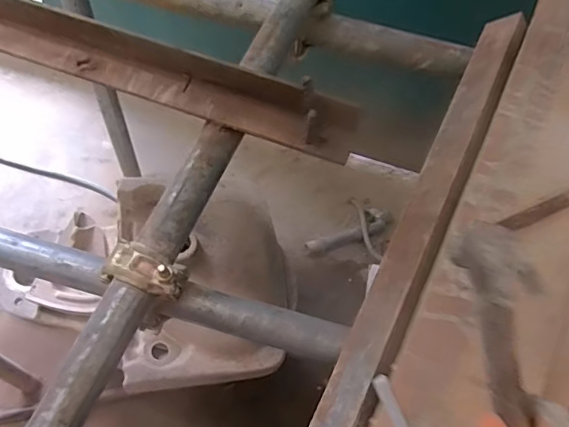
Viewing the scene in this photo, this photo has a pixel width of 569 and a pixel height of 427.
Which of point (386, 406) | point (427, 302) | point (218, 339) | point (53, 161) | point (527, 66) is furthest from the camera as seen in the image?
point (53, 161)

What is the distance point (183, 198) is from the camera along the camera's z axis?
0.57 m

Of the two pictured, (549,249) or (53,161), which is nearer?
(549,249)

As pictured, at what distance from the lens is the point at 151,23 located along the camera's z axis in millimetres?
1347

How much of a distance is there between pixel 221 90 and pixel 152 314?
27.1cm

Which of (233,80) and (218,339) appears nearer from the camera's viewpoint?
(233,80)

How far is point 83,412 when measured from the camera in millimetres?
469

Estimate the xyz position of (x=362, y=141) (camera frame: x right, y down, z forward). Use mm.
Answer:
(199, -177, 1409)

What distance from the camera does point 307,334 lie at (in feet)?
1.90

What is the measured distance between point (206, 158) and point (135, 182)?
474 mm

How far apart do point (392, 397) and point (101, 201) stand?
134.6 centimetres

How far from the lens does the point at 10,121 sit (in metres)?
1.59

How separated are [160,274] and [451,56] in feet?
1.79

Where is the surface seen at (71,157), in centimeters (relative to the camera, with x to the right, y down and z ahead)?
(-69.8, -17.2, 169.5)

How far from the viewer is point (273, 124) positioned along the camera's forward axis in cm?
60.8

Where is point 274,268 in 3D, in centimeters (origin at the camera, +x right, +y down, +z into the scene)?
(-2.2, 11.4, 100.7)

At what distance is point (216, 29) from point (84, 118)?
1.942 feet

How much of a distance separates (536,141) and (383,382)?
0.36 metres

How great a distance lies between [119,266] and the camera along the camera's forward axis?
0.53 meters

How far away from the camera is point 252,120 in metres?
0.61

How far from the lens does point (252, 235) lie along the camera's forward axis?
1013mm

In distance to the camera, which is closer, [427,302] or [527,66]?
[427,302]

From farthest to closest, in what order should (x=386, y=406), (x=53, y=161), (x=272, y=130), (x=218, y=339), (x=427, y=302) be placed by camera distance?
(x=53, y=161), (x=218, y=339), (x=272, y=130), (x=427, y=302), (x=386, y=406)
